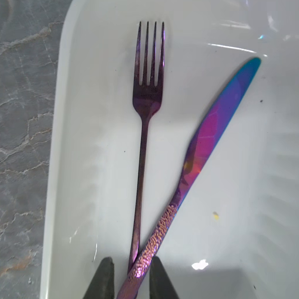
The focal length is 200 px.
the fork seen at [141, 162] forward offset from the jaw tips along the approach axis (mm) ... 84
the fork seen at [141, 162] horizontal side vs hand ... right
